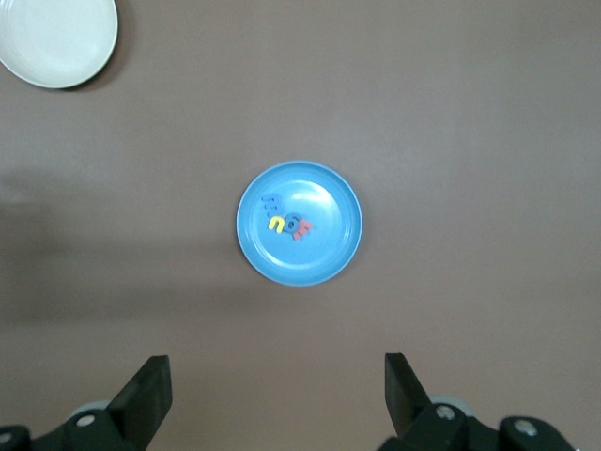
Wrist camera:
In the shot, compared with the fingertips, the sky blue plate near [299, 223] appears higher.
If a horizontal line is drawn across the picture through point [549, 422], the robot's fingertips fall above it.
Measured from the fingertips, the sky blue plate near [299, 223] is 43.1 cm away.
